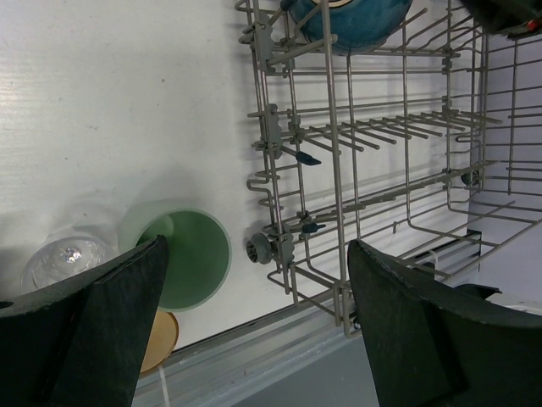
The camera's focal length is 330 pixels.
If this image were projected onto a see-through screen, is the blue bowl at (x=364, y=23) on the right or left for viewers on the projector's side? Right.
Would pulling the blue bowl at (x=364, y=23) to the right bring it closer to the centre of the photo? No.
